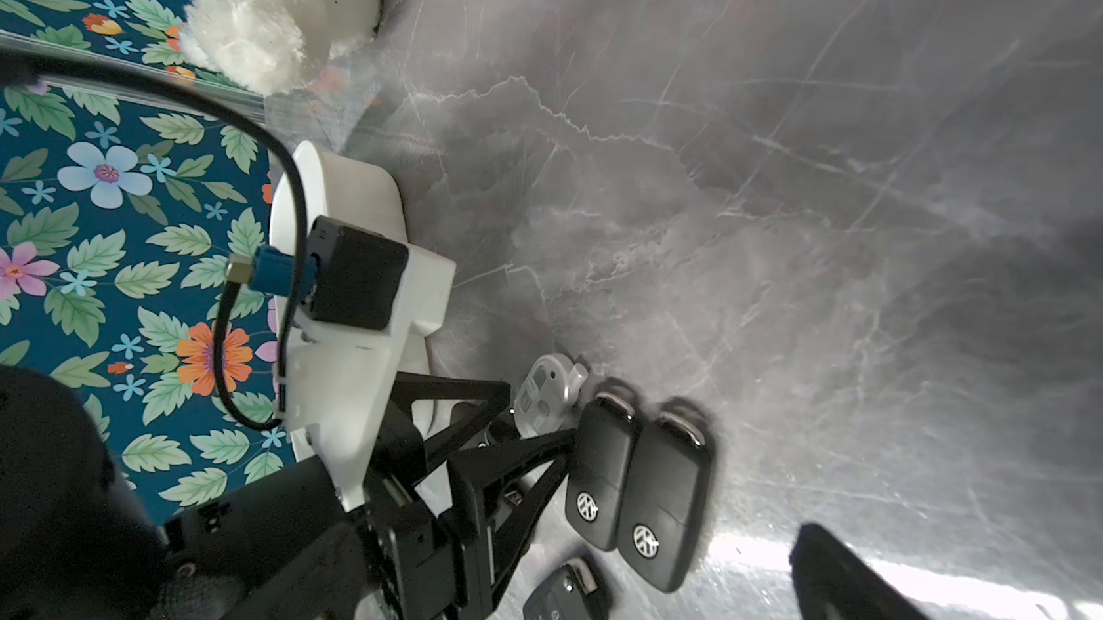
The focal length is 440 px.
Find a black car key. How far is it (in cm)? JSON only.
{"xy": [668, 475], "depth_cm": 18.1}
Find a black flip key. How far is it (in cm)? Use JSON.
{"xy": [567, 607], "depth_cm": 22.3}
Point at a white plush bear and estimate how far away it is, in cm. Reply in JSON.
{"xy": [288, 8], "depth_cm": 27.3}
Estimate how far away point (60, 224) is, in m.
0.564
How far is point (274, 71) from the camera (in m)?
0.280
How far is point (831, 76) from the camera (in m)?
0.148
